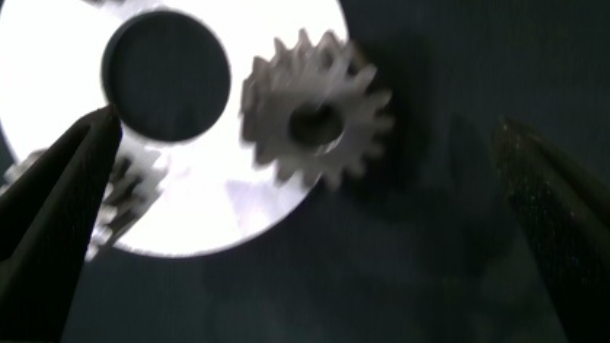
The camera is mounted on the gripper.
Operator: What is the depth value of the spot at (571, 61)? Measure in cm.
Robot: 18
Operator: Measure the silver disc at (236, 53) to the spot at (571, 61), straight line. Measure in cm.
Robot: 12
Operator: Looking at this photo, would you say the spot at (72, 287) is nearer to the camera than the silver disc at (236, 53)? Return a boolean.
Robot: true
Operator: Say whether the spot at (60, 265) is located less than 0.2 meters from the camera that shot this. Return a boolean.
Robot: true
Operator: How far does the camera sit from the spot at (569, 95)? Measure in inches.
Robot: 7
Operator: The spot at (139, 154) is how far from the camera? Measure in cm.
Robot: 18
